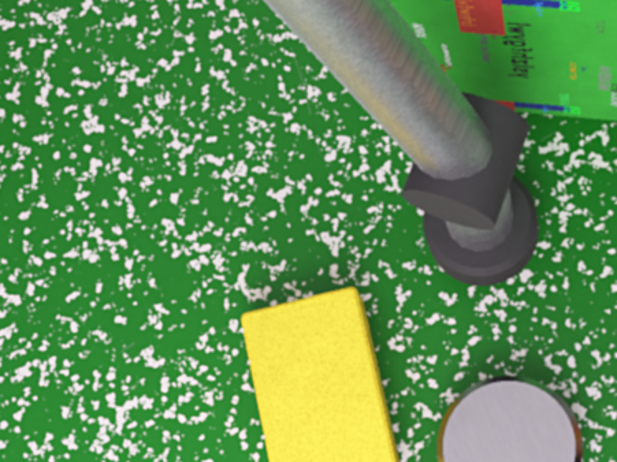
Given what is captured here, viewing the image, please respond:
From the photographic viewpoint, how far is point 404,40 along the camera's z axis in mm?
704

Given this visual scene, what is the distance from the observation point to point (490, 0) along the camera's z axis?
836 millimetres

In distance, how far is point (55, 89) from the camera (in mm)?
1065

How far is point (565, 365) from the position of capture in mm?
962

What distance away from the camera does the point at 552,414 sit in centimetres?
92.1

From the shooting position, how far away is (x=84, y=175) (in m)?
1.046

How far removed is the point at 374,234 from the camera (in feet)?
3.291

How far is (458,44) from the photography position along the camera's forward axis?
35.65 inches
